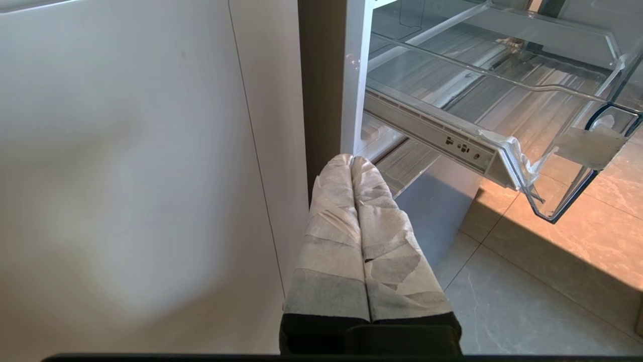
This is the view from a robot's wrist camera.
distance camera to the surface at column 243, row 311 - 47cm.
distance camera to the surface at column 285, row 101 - 32cm.
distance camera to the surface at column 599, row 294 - 122cm.
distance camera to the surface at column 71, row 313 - 26cm.
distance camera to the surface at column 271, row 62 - 28cm.
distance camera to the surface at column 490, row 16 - 67cm.
